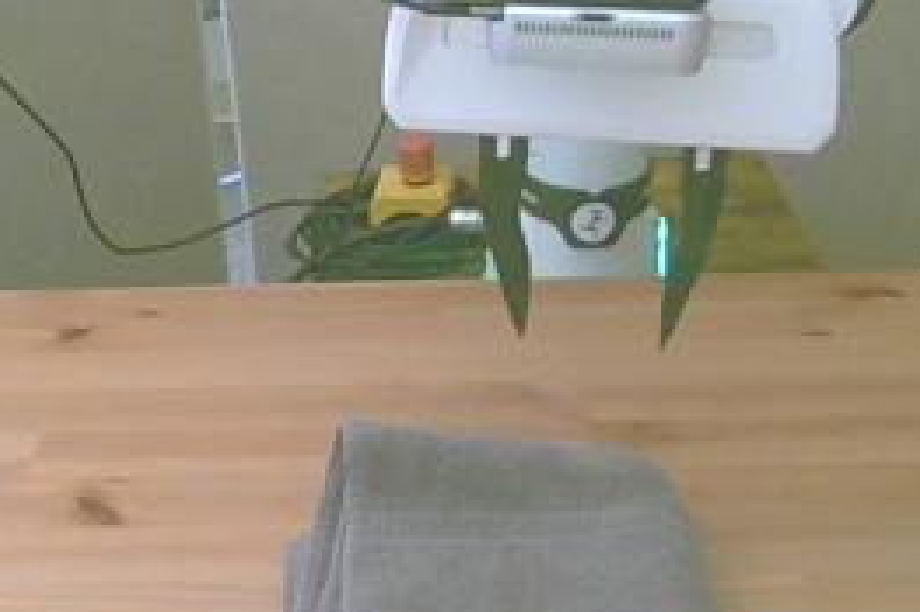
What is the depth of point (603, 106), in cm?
60.2
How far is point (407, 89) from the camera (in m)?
0.618
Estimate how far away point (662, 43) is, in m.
0.588
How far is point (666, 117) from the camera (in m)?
0.598
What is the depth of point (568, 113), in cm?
60.7
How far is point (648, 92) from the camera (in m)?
0.595
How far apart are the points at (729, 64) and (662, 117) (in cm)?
3.5
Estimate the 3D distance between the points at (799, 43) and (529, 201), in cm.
13.6
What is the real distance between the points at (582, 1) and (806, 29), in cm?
9.4
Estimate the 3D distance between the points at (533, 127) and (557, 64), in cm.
3.1
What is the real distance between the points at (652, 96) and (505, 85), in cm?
6.5
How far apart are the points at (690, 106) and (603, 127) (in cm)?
3.9
